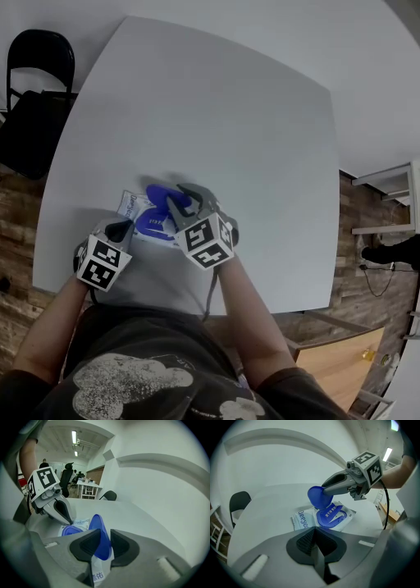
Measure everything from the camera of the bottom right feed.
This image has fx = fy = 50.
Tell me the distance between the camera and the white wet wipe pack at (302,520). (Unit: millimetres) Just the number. 129
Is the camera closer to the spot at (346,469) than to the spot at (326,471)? yes
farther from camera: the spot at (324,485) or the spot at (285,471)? spot at (285,471)
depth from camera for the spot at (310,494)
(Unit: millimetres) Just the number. 143
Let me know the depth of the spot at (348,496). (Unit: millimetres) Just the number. 418
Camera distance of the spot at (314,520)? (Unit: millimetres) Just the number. 125
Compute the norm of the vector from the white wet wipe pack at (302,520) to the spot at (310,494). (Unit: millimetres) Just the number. 76
